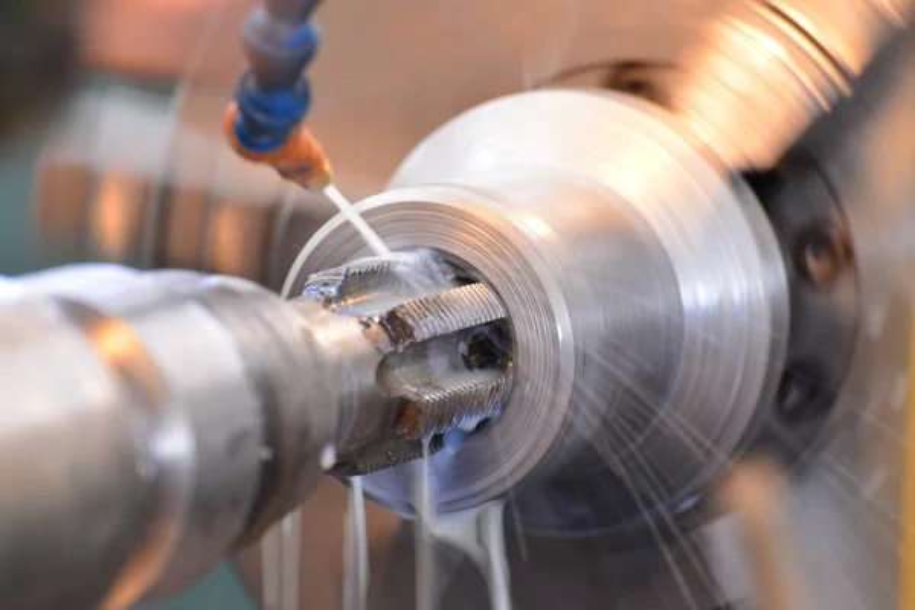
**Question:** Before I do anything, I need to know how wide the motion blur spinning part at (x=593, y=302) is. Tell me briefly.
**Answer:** 121 millimeters, roughly.

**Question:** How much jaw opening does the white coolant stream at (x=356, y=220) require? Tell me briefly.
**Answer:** Around 3 millimeters, I'd say.

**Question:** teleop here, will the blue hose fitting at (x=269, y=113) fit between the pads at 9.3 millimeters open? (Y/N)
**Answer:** N

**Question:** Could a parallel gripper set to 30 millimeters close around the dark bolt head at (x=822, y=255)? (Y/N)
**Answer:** Y

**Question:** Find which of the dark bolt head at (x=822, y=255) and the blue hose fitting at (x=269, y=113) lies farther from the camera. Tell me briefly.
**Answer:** The dark bolt head is deeper.

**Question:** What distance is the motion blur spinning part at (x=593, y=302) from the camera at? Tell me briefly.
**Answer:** Somewhere near 436 millimeters.

